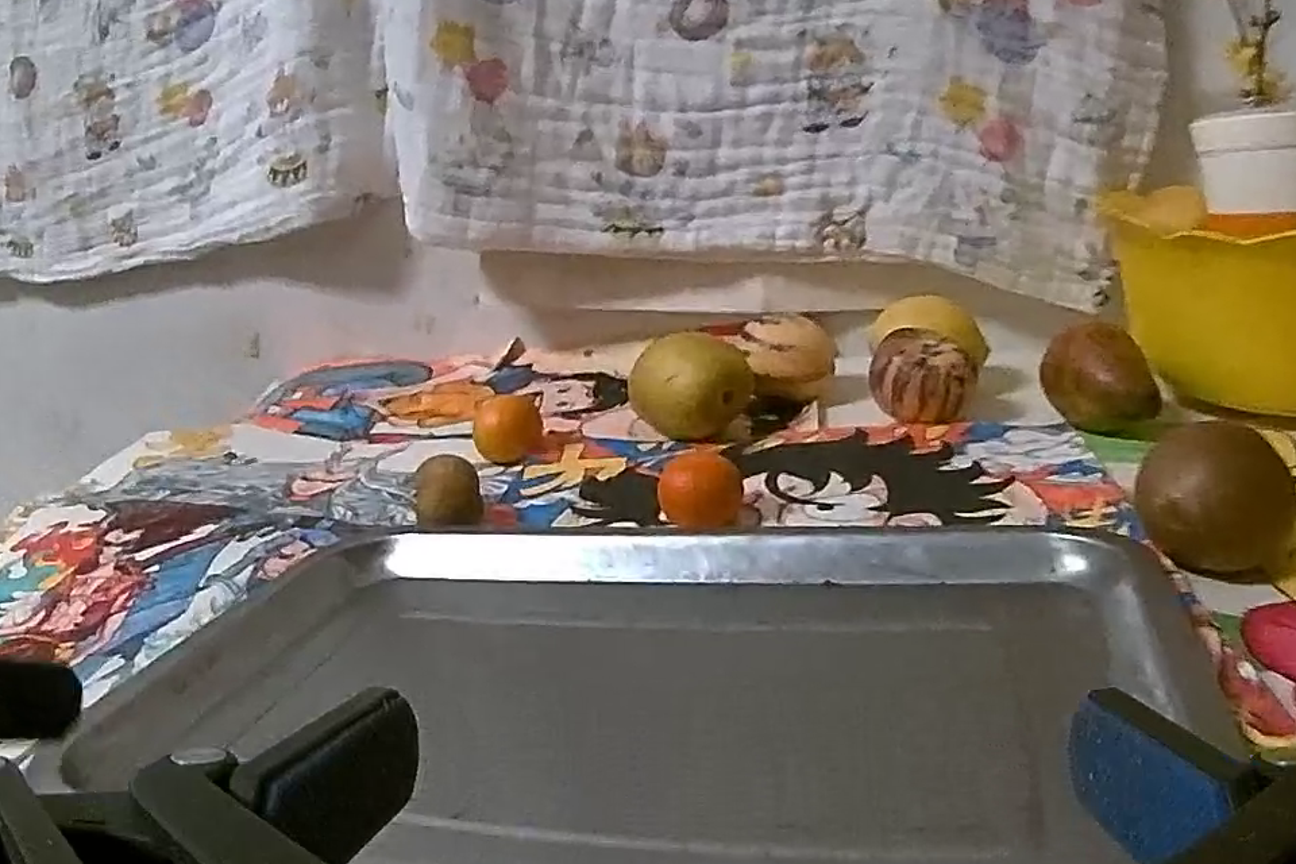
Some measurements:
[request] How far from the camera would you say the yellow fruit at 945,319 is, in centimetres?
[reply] 53.6cm
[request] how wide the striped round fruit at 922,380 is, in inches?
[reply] 2.1in
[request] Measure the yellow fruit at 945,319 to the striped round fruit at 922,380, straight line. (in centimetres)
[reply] 6.8cm
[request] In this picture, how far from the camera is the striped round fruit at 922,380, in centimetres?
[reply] 48.3cm
